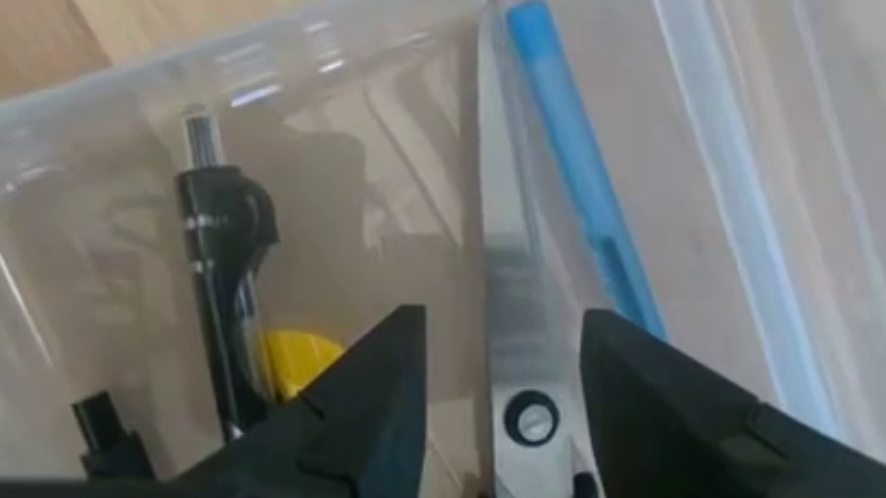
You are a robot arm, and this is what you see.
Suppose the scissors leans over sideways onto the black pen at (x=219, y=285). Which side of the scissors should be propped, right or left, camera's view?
left
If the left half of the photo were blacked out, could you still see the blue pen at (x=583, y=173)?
yes
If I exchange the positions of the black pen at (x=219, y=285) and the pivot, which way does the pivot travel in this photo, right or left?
left
